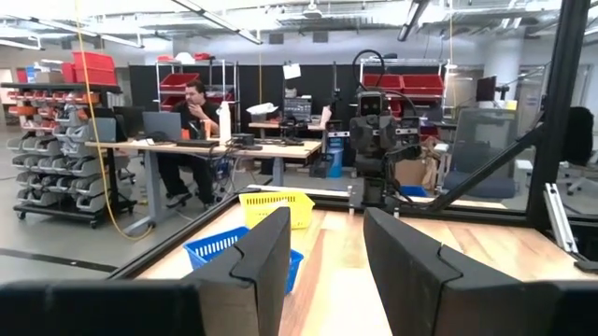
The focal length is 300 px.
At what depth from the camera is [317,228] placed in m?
0.667

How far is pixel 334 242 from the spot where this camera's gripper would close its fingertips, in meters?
0.509

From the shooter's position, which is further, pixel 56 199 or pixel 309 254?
pixel 56 199

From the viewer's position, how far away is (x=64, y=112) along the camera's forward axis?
2.557m

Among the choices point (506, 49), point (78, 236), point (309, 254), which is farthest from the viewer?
point (506, 49)

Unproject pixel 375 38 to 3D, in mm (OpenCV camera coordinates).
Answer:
(1208, -2173, 4944)

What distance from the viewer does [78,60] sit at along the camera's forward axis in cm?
246.9

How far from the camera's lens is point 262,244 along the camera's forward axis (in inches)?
3.03

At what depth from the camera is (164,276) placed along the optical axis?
46.8 centimetres

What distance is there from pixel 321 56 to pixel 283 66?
676 millimetres

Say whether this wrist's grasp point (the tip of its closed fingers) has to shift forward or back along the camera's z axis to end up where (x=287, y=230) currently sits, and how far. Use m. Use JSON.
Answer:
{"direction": "back", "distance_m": 0.018}

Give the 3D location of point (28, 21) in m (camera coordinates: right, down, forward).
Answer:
(-4.025, -2.213, 4.425)

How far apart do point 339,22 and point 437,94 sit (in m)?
2.115

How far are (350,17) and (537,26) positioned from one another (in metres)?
2.758

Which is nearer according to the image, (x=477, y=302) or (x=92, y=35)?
(x=477, y=302)

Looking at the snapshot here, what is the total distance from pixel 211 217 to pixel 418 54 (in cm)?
507.6

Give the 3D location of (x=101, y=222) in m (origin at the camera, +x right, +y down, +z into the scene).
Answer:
(-1.844, 0.477, 2.762)

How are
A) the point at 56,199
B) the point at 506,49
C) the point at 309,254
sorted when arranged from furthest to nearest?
the point at 506,49 → the point at 56,199 → the point at 309,254

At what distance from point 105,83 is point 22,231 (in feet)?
4.807

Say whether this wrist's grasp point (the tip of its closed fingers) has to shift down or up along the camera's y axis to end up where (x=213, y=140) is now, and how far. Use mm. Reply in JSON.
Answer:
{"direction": "up", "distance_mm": 268}

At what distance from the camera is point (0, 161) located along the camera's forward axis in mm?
3974

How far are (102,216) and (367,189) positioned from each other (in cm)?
286.5

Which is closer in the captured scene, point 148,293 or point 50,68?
point 148,293

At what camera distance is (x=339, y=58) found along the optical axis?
200.35 inches

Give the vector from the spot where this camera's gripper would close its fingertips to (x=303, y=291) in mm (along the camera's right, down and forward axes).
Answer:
(-8, 157, 330)

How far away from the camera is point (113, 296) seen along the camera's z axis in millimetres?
35

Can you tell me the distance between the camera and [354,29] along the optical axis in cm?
491.7
